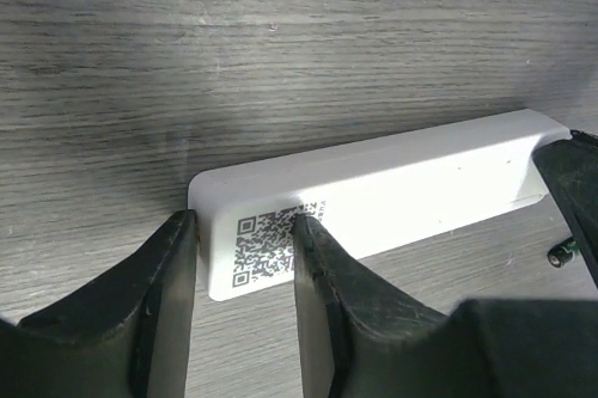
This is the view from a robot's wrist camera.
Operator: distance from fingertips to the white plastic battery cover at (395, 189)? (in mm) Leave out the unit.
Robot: 48
